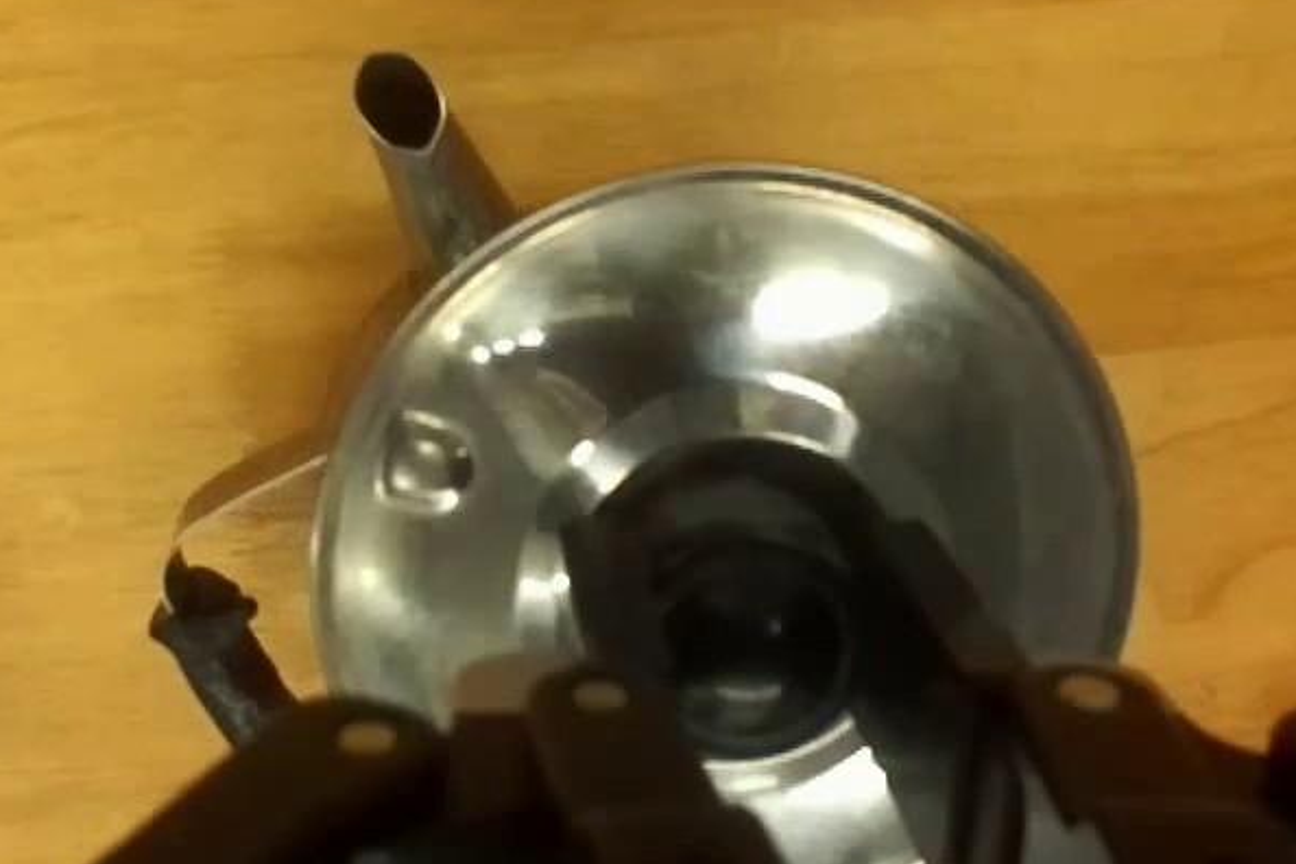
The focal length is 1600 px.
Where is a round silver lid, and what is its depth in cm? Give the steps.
Position in the image: (723, 300)
Opposite edges: (329, 462), (1108, 394)
Span in pixels = √((1108 − 329)² + (462 − 394)²) = 782 px
True span ≈ 8.6 cm
Depth = focal length × true span ÷ span in pixels = 1600 × 8.6 ÷ 782 = 17.6 cm
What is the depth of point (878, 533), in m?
0.165
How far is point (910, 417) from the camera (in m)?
0.174
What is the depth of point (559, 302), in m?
0.172
